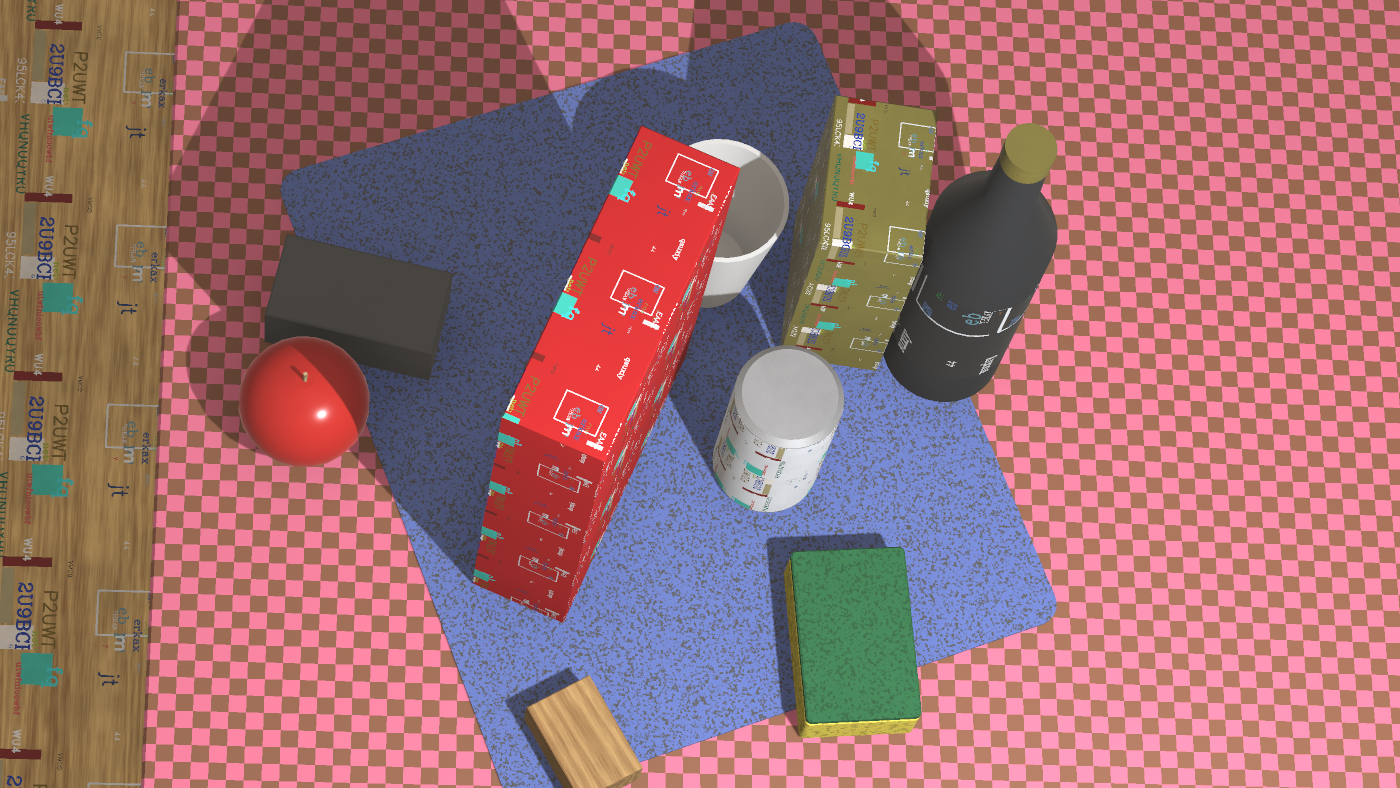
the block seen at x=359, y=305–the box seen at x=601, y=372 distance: 1 ft
